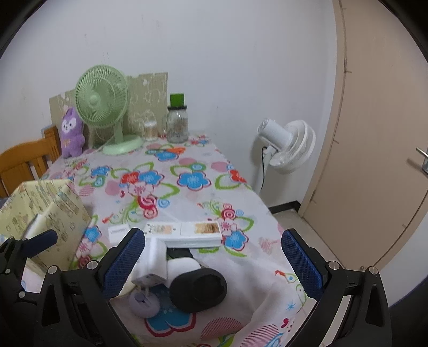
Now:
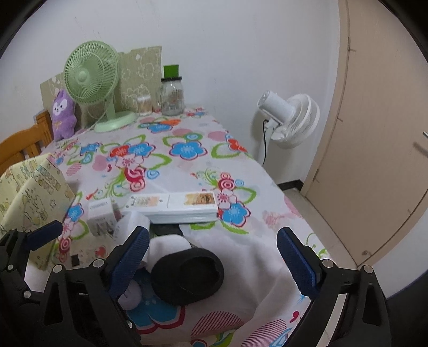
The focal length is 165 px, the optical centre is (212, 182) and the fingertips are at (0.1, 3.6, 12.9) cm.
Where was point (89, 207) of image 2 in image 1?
[109, 231]
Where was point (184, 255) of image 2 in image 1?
[196, 273]
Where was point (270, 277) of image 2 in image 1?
[264, 291]
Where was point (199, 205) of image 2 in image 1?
[207, 234]
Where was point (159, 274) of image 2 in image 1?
[175, 288]
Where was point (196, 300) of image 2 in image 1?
[205, 308]
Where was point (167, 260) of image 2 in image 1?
[182, 277]
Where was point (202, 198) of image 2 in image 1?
[209, 228]
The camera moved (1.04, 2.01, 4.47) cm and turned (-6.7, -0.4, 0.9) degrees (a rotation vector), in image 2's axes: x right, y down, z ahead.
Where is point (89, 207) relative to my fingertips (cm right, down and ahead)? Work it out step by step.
Same point in image 1: (109, 231)
Lens distortion: too large to triangulate
Depth ~ 17.7 cm
Right of the camera ~ -16.8 cm
Down from the camera ~ 3.3 cm
From the fingertips = (right, down, depth) - fingertips = (-16.8, 3.3, 17.7) - (0.1, 3.6, 12.9) = (-16.9, -0.3, 4.8) cm
Would the fingertips close on that exact spot? no
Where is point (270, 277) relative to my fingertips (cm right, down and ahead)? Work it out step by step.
Same point in image 1: (264, 291)
Lens distortion: too large to triangulate
Depth ~ 14.7 cm
Right of the camera ~ 6.2 cm
Down from the camera ~ 10.1 cm
From the fingertips = (right, down, depth) - fingertips = (6.2, 10.1, 14.7) - (0.1, 3.6, 12.9) = (6.1, 6.5, 1.8) cm
Would the fingertips close on that exact spot? no
